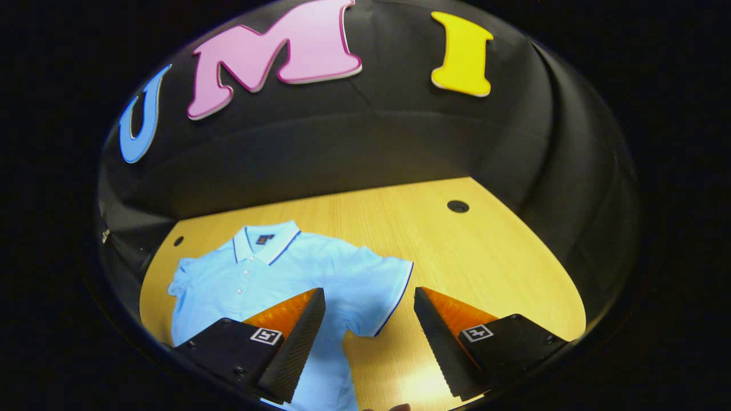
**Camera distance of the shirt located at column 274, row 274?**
27.2 cm.

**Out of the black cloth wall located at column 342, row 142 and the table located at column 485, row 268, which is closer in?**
The table.

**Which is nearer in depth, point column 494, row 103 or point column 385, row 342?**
Point column 385, row 342.

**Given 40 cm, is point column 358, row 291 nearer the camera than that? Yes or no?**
Yes.

